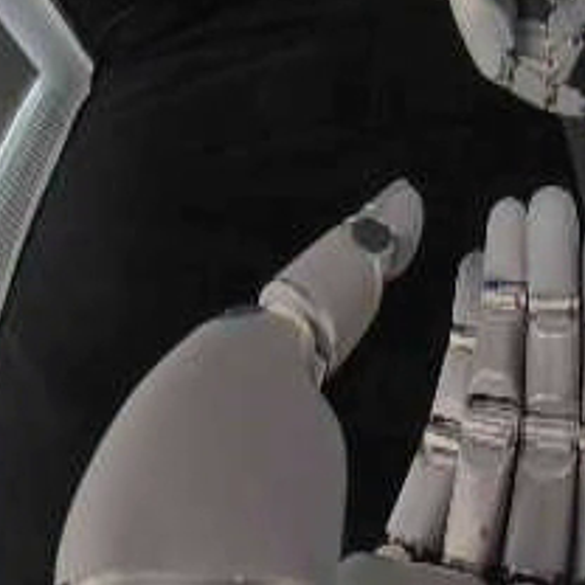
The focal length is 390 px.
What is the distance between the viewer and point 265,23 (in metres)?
1.201

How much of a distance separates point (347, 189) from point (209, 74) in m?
0.729

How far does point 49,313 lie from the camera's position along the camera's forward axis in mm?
1171

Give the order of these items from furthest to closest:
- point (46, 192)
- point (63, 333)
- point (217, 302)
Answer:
point (46, 192) > point (63, 333) > point (217, 302)

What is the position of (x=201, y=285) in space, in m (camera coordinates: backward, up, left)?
(-0.881, 0.015, 0.212)

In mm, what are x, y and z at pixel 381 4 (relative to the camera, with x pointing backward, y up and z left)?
(-990, 683, -229)

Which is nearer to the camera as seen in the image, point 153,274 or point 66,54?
point 153,274

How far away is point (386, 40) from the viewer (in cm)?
91.5

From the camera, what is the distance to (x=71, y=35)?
1524mm

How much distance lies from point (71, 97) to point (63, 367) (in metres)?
1.102

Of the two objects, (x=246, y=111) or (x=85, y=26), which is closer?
(x=246, y=111)

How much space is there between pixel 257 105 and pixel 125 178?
50.8 centimetres

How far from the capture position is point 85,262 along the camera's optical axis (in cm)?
116.1

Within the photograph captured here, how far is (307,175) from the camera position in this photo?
0.855 metres

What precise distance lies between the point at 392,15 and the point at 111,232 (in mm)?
970

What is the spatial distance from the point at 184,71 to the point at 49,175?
2.230ft

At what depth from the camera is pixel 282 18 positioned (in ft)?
3.835

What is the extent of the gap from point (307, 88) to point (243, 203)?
30.8 cm

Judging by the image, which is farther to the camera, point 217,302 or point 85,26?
point 85,26

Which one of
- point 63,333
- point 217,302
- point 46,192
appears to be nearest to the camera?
point 217,302

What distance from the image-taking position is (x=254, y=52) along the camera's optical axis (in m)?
1.156

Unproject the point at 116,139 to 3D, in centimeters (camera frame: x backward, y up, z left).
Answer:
(-137.1, 46.9, 68.0)

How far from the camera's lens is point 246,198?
91.8 centimetres
